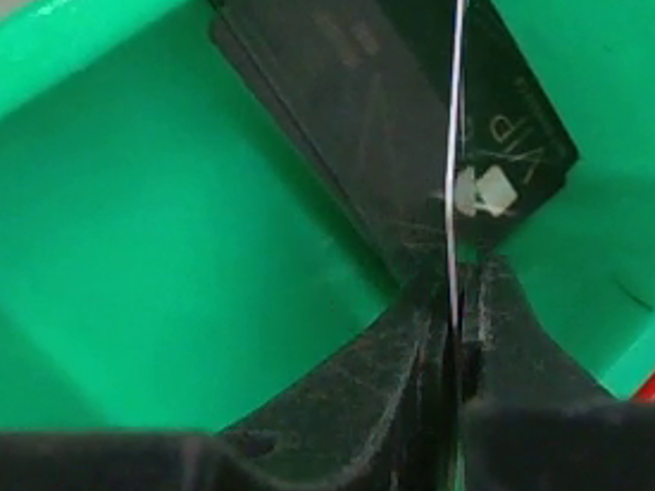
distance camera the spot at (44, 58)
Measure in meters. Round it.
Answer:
The depth is 0.13 meters.
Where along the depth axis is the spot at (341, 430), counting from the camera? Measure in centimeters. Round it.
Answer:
About 8 centimeters.
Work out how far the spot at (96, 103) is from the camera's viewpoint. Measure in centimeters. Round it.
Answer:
21 centimeters.
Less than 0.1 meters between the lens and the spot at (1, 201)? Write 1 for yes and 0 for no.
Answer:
0
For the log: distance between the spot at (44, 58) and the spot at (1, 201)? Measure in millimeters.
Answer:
Just about 81 millimeters.
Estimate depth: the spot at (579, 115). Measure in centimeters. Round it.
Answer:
I'd estimate 23 centimeters.
